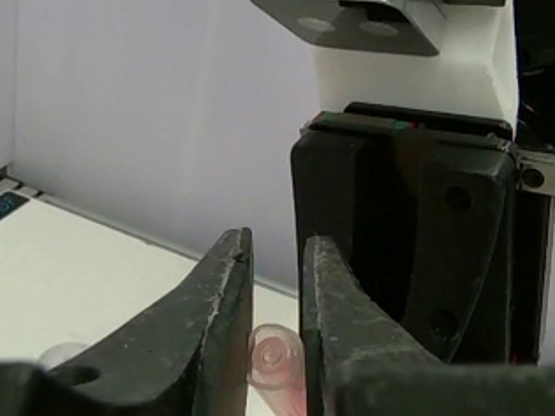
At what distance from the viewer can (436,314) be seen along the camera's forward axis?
0.182 metres

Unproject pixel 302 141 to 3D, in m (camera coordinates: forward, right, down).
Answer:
(0.193, 0.007, -0.019)

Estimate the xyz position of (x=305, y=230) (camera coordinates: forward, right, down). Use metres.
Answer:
(0.198, 0.008, 0.006)

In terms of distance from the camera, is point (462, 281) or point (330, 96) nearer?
point (462, 281)

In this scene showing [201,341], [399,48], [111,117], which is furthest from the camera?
[111,117]

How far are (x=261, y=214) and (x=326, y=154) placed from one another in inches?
25.62

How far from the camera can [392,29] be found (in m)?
0.164

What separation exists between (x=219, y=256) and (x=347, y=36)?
77 mm

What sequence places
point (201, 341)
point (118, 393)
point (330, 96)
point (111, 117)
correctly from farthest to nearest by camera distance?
point (111, 117)
point (330, 96)
point (201, 341)
point (118, 393)

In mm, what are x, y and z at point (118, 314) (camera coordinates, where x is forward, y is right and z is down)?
(681, -152, 102)

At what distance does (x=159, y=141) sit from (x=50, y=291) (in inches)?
9.40

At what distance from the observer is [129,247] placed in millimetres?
766

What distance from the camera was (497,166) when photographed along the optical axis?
0.553 ft

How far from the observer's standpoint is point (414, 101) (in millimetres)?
187

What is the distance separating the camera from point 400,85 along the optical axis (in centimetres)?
18.6

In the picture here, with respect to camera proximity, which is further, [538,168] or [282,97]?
[282,97]

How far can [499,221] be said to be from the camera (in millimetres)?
170

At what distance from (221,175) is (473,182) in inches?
26.59

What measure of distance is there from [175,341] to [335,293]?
0.094ft

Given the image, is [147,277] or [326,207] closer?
[326,207]

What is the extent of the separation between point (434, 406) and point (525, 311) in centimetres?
18.2

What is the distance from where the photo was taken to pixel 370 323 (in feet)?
0.312

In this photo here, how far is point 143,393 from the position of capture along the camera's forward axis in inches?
2.66
